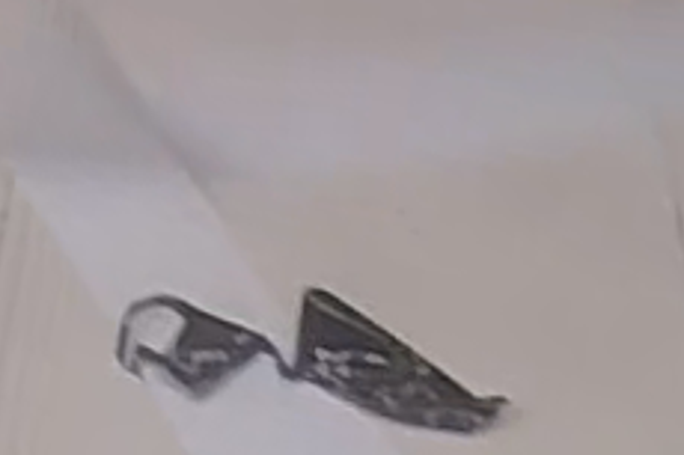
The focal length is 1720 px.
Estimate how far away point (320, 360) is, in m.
1.417
